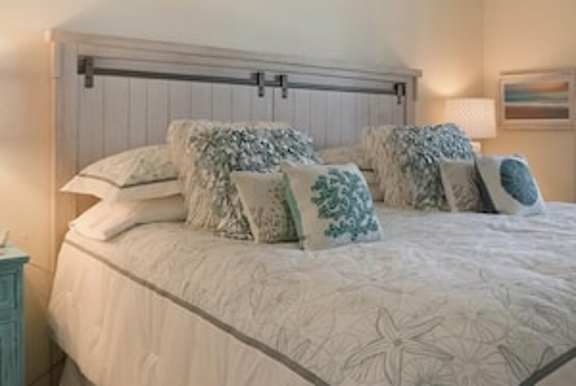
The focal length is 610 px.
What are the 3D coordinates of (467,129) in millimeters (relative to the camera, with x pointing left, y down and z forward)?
(-1244, -435, 4050)

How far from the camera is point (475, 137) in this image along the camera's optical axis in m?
4.10

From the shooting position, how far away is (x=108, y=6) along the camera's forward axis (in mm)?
2962

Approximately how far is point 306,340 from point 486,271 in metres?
0.52

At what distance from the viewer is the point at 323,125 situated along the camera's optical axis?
360 cm

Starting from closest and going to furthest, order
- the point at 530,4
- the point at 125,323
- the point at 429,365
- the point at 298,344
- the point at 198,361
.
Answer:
the point at 429,365 < the point at 298,344 < the point at 198,361 < the point at 125,323 < the point at 530,4

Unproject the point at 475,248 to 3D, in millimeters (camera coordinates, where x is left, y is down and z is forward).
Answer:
(-592, 175, 1880)

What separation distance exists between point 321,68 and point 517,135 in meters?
1.70

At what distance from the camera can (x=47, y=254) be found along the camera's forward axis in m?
2.91

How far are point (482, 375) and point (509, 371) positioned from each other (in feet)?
0.21

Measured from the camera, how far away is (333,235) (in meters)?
2.04

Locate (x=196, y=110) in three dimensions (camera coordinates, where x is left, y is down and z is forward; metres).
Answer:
(0.45, -0.43, 3.17)

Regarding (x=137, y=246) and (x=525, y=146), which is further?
(x=525, y=146)

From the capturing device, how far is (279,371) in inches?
56.3

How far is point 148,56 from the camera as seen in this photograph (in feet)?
9.86

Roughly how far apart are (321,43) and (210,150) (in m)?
1.51

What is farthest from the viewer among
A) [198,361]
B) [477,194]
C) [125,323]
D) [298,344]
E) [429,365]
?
[477,194]

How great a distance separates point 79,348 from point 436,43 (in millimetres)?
2991

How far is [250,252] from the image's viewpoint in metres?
1.96

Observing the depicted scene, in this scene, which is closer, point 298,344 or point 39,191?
point 298,344

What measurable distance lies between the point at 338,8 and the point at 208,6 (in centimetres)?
89

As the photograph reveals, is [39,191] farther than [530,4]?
No

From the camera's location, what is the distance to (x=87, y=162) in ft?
9.52
